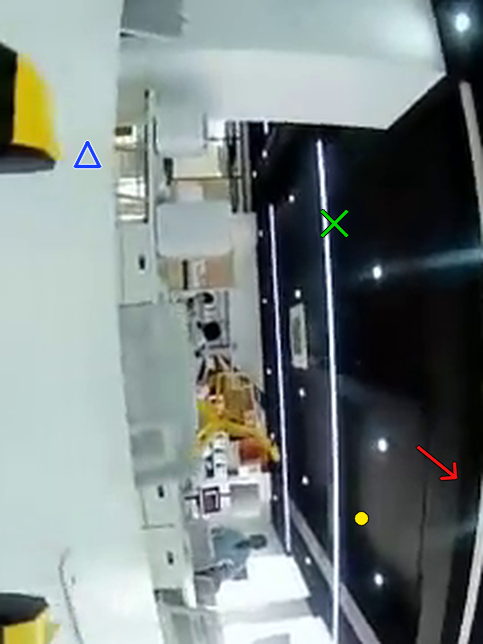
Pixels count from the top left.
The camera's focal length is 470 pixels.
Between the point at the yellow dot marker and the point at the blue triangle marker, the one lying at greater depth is the point at the yellow dot marker.
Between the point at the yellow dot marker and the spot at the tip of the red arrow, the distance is 222 cm.
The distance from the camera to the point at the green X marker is 551 cm.
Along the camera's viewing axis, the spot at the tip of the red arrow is 326 cm out.
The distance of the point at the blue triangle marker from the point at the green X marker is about 503 cm.
